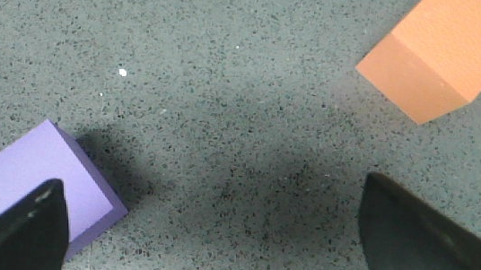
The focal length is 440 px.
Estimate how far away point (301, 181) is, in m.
0.295
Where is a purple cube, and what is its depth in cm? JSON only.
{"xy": [47, 153], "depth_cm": 23.1}
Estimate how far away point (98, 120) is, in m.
0.298
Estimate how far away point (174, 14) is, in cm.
32.5
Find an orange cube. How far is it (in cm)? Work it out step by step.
Position in the image: (431, 65)
Edges: (404, 18), (479, 92)
Apparent size = √((479 − 404)² + (92 − 18)²) = 105 px
True size ≈ 6.0 cm
Depth = focal length × true size / apparent size = 440 × 6.0 / 105 = 25.1 cm
